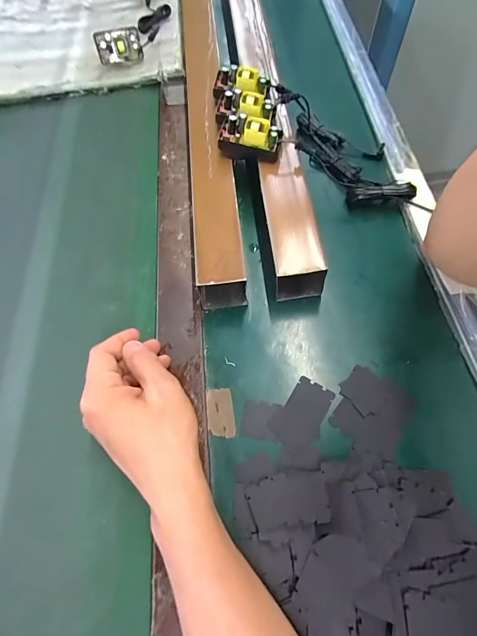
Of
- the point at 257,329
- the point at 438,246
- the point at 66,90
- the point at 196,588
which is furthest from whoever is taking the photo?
the point at 66,90

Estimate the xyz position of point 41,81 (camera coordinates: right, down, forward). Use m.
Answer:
(-0.333, -0.398, 0.568)

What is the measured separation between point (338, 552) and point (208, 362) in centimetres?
19.2

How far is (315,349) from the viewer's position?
1.125 feet

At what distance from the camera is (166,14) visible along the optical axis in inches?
24.23

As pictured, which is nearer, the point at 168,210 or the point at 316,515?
the point at 316,515

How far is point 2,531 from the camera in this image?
271 mm

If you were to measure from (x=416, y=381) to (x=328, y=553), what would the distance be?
0.560 feet

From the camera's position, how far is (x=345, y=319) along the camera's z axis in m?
0.359

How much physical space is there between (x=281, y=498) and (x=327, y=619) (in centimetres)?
8.3

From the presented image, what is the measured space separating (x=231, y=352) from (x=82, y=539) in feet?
0.674

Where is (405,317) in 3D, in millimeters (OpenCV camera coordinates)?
(176, 0, 356)

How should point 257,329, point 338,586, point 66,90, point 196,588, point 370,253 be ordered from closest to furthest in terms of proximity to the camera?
point 196,588
point 338,586
point 257,329
point 370,253
point 66,90

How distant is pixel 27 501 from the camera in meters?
0.279

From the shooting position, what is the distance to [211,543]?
21.3 cm

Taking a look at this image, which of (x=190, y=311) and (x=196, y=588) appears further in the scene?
(x=190, y=311)

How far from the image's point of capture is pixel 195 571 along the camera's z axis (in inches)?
8.22

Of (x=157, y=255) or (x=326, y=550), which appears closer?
(x=326, y=550)

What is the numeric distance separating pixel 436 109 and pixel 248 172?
75.0cm

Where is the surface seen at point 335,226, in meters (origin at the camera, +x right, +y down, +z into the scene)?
(0.120, -0.113, 0.417)

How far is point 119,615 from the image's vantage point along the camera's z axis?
0.256 metres

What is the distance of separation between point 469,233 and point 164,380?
251 mm

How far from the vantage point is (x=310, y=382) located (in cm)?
32.8
